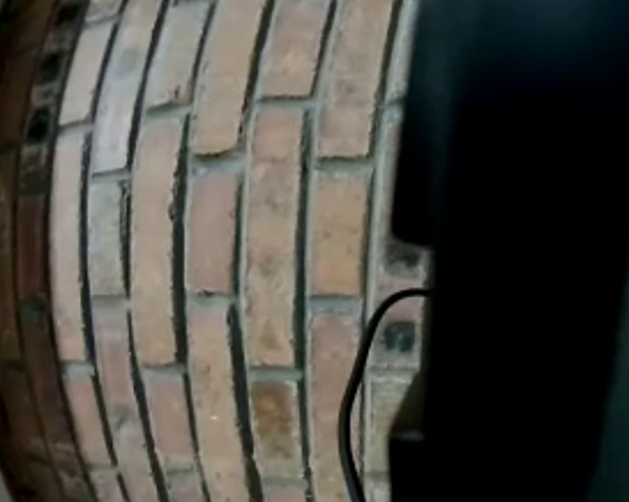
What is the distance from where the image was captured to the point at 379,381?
0.371m

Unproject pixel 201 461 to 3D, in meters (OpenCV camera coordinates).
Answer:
(-0.162, 0.250, 0.418)

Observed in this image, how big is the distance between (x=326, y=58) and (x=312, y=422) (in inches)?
15.92

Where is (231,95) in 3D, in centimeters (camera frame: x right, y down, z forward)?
(-9.7, -17.2, 42.1)

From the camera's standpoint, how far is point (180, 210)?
0.427 meters

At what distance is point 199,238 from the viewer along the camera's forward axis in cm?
42.1

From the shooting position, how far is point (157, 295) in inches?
16.94

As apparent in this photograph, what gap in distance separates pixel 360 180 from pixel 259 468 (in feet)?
1.169

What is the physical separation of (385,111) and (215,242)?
22.6 cm

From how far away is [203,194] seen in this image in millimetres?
422

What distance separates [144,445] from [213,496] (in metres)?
0.112

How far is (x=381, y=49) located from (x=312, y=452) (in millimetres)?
463

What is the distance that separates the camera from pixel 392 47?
0.386m

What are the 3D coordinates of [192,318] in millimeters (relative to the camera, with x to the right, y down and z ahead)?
(-141, 71, 420)

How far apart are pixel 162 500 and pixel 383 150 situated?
1.723 ft

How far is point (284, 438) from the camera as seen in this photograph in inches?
15.51

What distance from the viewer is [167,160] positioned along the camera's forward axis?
0.433 m

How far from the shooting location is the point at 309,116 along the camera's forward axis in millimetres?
400
